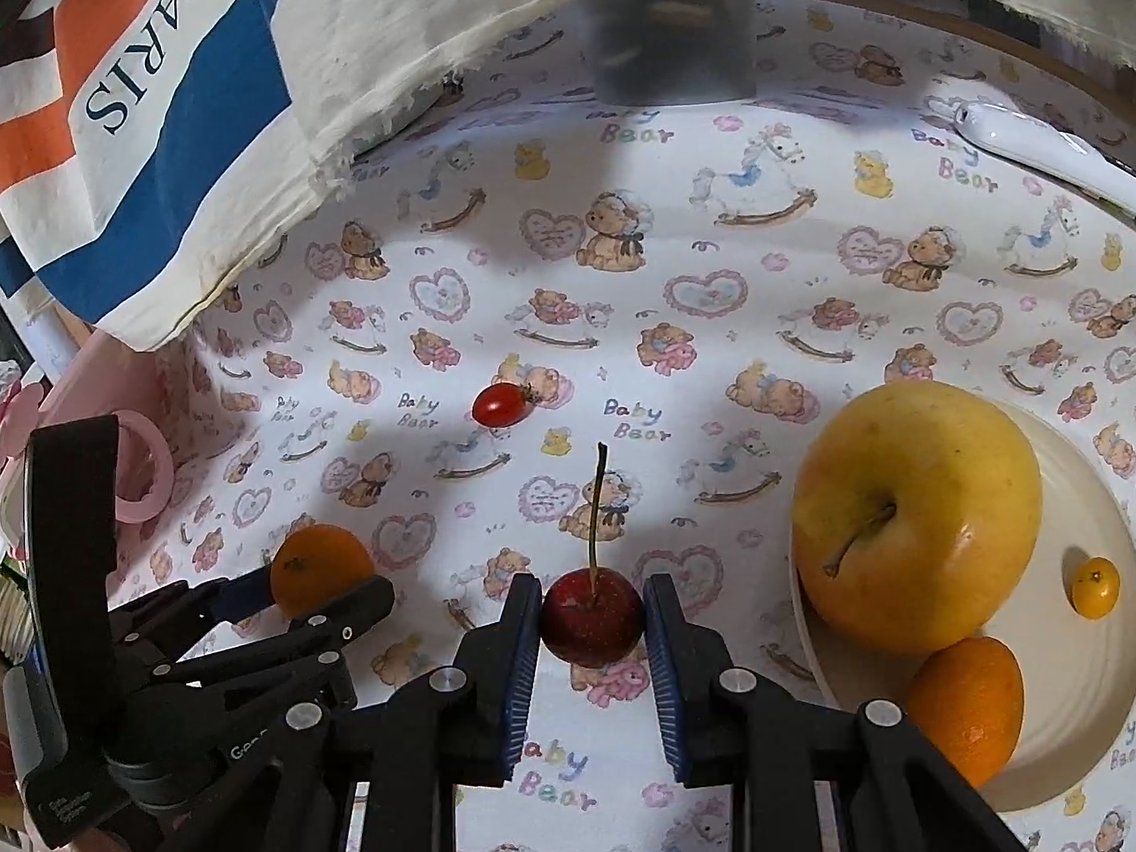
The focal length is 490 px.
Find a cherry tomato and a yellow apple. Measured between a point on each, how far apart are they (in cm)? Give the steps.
Cherry tomato: pixel (502, 405), depth ≈ 24.9 cm
Yellow apple: pixel (917, 498), depth ≈ 10.9 cm
Offset in the image plane ≈ 14.0 cm
Depth offset = 24.9 − 10.9 = 14.0 cm
Total distance = √(offset in the image plane² + depth offset²) = √(14.0² + 14.0²) = 19.8 cm
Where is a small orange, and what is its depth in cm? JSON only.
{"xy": [317, 562], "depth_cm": 17.6}
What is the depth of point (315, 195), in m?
0.147
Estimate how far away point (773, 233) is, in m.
0.165
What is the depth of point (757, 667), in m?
0.160
